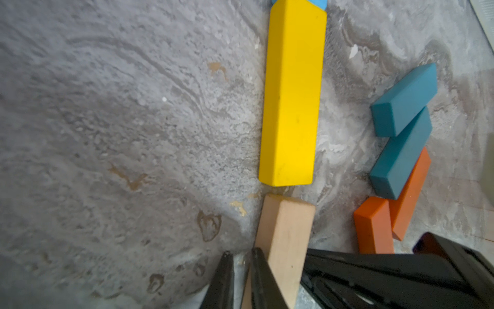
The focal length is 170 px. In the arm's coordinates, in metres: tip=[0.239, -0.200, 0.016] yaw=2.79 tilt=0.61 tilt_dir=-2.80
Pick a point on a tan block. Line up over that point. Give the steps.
Tan block: pixel (283, 235)
Spot straight below the gripper: (239, 252)
Offset right in the image ≈ 0.017 m
Offset up in the image ≈ 0.013 m
Image right, in the arm's axes = (cos(yaw), sin(yaw)) = (cos(2.79), sin(2.79)) = (-0.939, 0.344)
Image up, in the arm's axes = (-sin(yaw), cos(yaw)) = (-0.344, -0.939)
Move = offset right * image right + offset up * image up = 0.017 * (-0.939, 0.344) + 0.013 * (-0.344, -0.939) = (-0.020, -0.006) m
Target = tip + move = (0.239, -0.200) + (-0.020, -0.006) = (0.219, -0.206) m
Length of the move = sqrt((-0.020)^2 + (-0.006)^2) = 0.021 m
Lined up already (within 0.02 m)? 0.021 >= 0.02, so no
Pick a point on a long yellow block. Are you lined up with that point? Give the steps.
Long yellow block: pixel (291, 93)
Spot straight below the gripper: (239, 252)
Offset right in the image ≈ 0.022 m
Offset up in the image ≈ 0.080 m
Image right, in the arm's axes = (cos(yaw), sin(yaw)) = (cos(2.79), sin(2.79)) = (-0.939, 0.344)
Image up, in the arm's axes = (-sin(yaw), cos(yaw)) = (-0.344, -0.939)
Move = offset right * image right + offset up * image up = 0.022 * (-0.939, 0.344) + 0.080 * (-0.344, -0.939) = (-0.048, -0.068) m
Target = tip + move = (0.239, -0.200) + (-0.048, -0.068) = (0.191, -0.268) m
Length of the move = sqrt((-0.048)^2 + (-0.068)^2) = 0.083 m
Lined up (within 0.02 m)? 0.083 >= 0.02, so no
